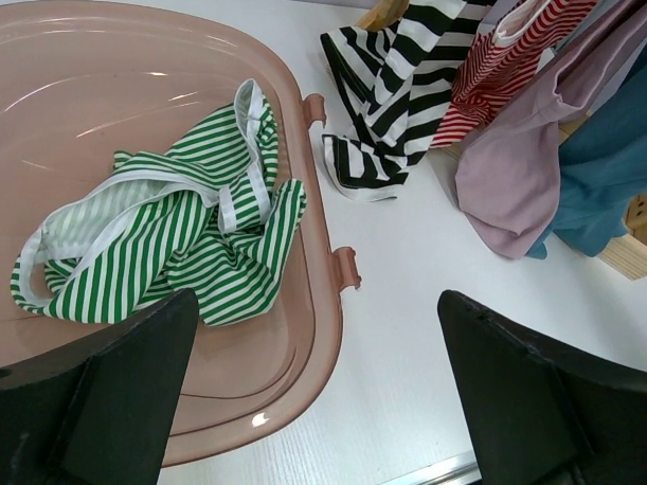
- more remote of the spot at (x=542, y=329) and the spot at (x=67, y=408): the spot at (x=542, y=329)
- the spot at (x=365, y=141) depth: 558 mm
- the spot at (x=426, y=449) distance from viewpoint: 416 mm
